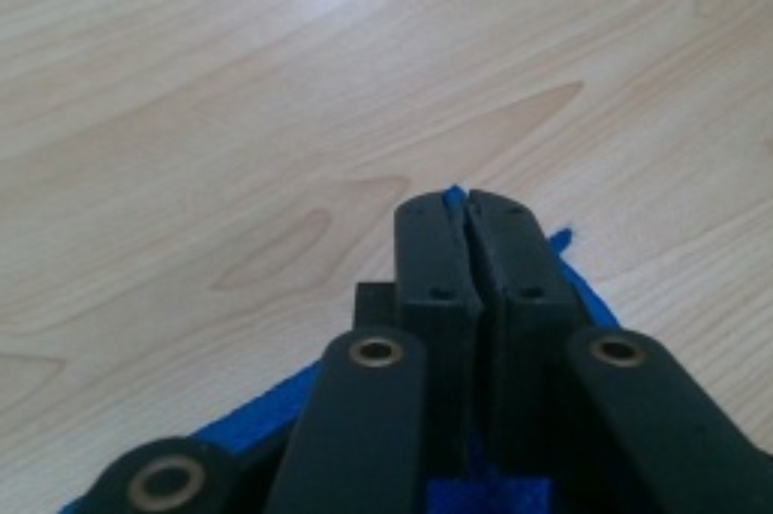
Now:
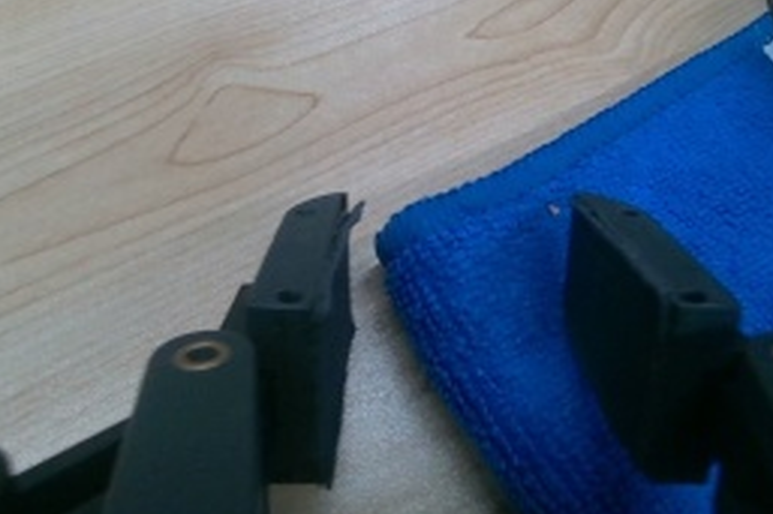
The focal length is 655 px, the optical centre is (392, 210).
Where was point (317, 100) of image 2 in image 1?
[63, 364]
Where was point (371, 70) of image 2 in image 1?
[117, 330]
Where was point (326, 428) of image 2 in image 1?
on the gripper
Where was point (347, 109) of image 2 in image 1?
[88, 372]
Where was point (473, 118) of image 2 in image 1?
[201, 374]
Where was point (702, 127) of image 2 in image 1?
hidden
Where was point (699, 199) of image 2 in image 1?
hidden
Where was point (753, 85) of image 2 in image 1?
hidden
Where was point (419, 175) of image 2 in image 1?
[141, 436]
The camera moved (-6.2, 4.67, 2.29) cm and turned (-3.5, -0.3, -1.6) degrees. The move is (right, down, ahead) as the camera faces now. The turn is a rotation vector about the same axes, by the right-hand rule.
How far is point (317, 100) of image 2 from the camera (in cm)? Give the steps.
In image 1: (63, 364)
Lens distortion: small
With the camera's turn undone = (63, 364) rotated by (3.5, 0.3, 1.6) degrees = (68, 313)
Shift in x = 68 − 317 = -249 px
Pixels from centre = 68 − 392 = -324 px
Depth = (focal length × move right − pixels from centre × move ahead) ÷ shift = (655 × (-6.2) − (-324) × 2.29) ÷ (-249) = (-4061 − (-741.96)) ÷ (-249) = -3319.04 ÷ (-249) = 13.3 cm
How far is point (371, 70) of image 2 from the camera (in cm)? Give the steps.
In image 1: (117, 330)
Lens distortion: small
With the camera's turn undone = (117, 330) rotated by (3.5, 0.3, 1.6) degrees = (121, 281)
Shift in x = 121 − 371 = -250 px
Pixels from centre = 121 − 392 = -271 px
Depth = (focal length × move right − pixels from centre × move ahead) ÷ shift = (655 × (-6.2) − (-271) × 2.29) ÷ (-250) = (-4061 − (-620.59)) ÷ (-250) = -3440.41 ÷ (-250) = 13.8 cm
